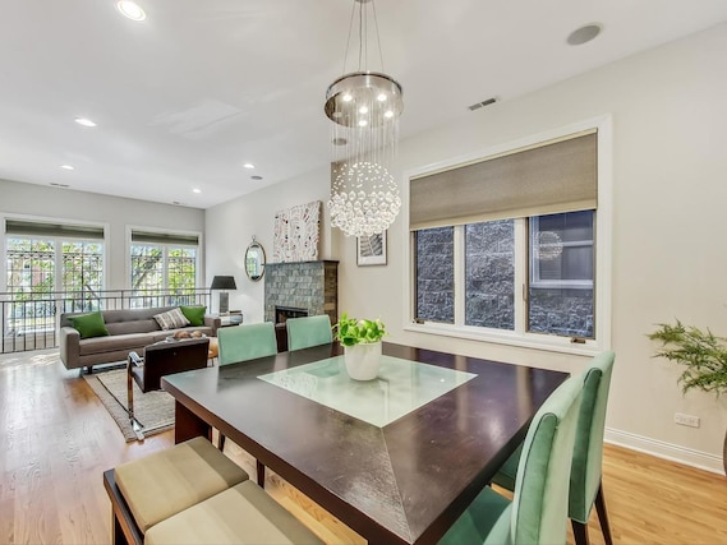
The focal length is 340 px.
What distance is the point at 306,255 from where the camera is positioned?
4992mm

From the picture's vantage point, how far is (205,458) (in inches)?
55.6

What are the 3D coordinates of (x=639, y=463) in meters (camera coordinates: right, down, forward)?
(1.89, 1.32, 2.39)

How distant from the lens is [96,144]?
155 inches

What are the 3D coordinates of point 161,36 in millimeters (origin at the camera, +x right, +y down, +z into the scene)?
(-1355, -1581, 2184)

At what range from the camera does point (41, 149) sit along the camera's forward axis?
4.06 metres

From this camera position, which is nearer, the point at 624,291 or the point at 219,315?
the point at 624,291

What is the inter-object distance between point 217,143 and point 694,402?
16.1 ft

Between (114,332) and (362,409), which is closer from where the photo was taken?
(362,409)

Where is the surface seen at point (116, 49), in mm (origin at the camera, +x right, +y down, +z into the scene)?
(-1738, -1571, 2280)

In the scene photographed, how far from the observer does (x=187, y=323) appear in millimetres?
5551

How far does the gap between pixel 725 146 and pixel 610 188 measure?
613 millimetres

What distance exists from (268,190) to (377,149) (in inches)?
97.0

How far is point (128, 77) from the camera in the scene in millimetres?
2611

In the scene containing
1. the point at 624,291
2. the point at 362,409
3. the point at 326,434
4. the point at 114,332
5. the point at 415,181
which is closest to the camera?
the point at 326,434

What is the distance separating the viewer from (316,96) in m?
2.98

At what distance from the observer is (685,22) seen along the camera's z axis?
7.38 feet

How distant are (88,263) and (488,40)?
23.9 ft

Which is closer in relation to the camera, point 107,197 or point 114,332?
point 114,332

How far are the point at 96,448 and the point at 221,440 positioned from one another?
1.11 metres

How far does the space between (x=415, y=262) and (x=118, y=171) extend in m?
4.69

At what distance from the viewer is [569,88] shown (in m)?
2.82

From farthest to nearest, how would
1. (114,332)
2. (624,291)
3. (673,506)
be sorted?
(114,332), (624,291), (673,506)
